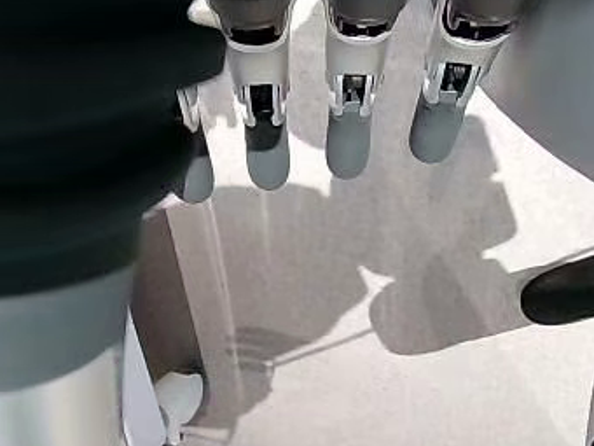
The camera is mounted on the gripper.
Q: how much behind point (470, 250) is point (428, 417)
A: 0.11 m
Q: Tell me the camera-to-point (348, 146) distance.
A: 0.18 m
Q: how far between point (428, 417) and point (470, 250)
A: 0.29 m
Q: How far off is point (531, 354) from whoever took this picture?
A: 0.70 m
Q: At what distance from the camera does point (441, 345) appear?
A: 0.74 m
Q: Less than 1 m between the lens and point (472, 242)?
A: yes
